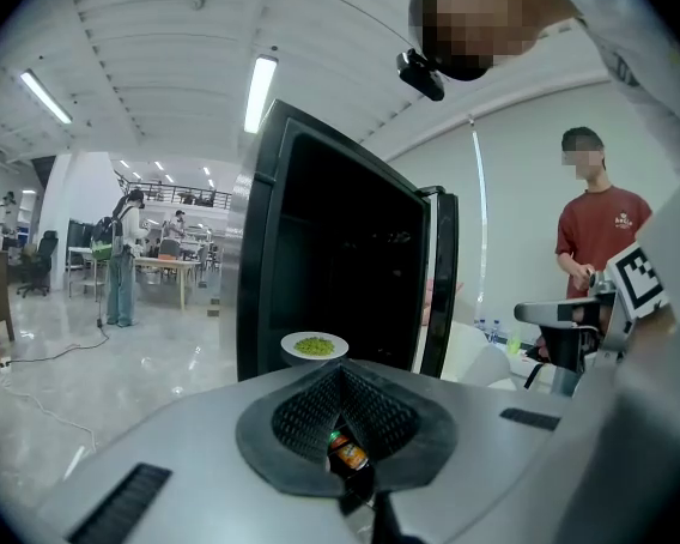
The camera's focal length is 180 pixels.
Between point (473, 234) and point (186, 188), the greater distance from the camera belongs to point (186, 188).
Between point (286, 159) and point (501, 343), the greater distance from the camera belongs to point (501, 343).
Between point (292, 119) and point (291, 376), the greater distance from the camera belongs to point (292, 119).
